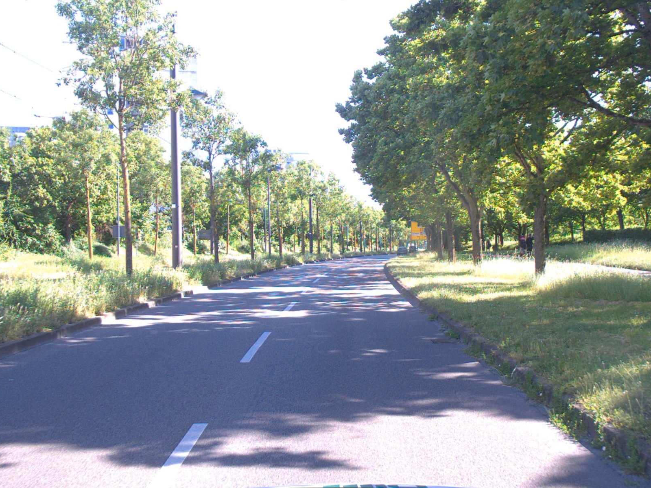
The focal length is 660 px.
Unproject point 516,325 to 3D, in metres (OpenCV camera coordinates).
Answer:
(3.00, 1.23, 10.27)

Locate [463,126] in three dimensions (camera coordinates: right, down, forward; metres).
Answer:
(2.39, -1.94, 11.28)

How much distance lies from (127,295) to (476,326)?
819 centimetres

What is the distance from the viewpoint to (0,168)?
28.4 m

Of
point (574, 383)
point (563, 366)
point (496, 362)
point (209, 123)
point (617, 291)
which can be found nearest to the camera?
point (574, 383)

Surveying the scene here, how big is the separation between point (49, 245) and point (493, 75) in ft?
205

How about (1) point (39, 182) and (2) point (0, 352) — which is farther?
(1) point (39, 182)

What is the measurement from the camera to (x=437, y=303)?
1487cm

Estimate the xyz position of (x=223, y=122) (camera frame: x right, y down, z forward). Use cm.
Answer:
(-427, -485, 2757)

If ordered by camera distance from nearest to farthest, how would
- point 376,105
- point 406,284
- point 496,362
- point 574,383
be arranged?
point 574,383
point 496,362
point 406,284
point 376,105

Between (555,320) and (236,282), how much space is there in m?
17.2

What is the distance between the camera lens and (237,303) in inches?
668

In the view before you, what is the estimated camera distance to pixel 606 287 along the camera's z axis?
1419 cm

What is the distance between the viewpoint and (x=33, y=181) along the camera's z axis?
59.5 m

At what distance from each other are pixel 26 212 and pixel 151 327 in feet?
176

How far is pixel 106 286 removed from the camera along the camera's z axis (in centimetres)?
1384

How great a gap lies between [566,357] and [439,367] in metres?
1.62

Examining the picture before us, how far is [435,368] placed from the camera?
8.24m

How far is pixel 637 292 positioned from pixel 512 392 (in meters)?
8.17

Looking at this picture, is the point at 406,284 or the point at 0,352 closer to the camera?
the point at 0,352

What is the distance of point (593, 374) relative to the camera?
6.47 meters

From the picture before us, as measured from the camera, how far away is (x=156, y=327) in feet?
40.0

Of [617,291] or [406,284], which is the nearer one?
[617,291]
